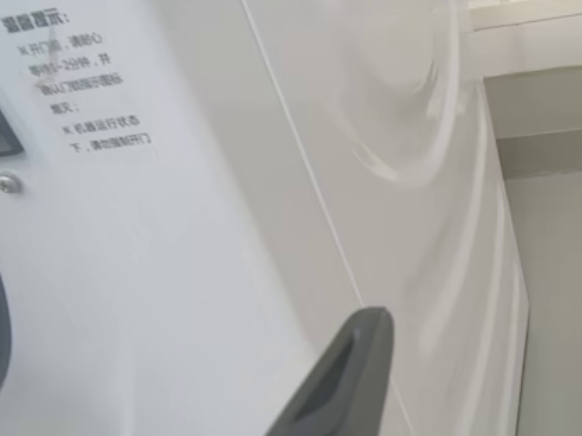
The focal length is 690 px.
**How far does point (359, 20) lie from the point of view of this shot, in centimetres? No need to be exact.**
about 38 cm

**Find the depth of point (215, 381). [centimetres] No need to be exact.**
about 31 cm

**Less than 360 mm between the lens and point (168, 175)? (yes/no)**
yes

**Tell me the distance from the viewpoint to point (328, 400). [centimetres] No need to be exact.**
about 9 cm

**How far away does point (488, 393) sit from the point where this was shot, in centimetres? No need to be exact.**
about 56 cm

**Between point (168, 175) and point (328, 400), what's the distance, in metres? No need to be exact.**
about 0.18 m

